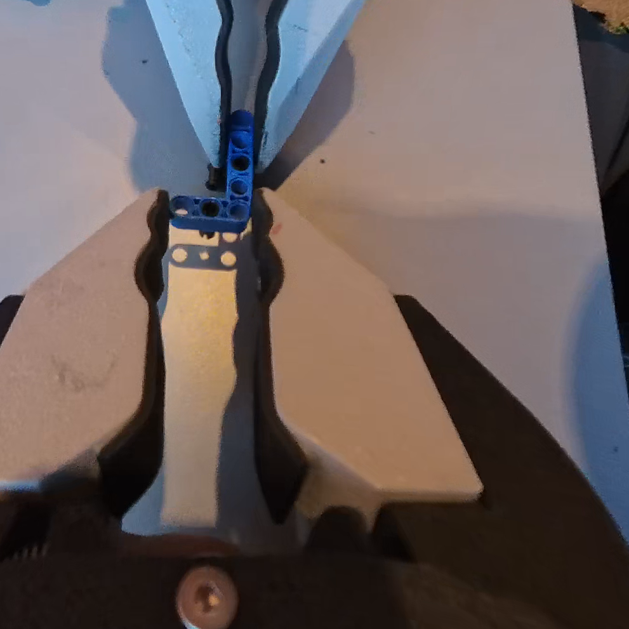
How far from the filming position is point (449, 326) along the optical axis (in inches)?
7.15

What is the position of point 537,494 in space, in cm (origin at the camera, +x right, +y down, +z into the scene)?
(2.6, 2.1, 7.3)

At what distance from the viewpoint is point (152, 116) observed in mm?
167

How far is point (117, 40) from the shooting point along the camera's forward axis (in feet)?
0.551

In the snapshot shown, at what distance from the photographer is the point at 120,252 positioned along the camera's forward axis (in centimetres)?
9.8

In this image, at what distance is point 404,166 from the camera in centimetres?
18.8

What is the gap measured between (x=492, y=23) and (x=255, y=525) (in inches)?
8.10

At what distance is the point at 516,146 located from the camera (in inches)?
7.93

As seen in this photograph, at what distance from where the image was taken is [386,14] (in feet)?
0.652

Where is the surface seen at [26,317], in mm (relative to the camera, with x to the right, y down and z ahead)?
(-50, 1, 81)

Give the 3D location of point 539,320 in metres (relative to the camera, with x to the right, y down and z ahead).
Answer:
(0.071, -0.001, 0.190)

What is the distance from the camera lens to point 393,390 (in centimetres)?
8.2

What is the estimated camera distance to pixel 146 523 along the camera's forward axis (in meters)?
0.147
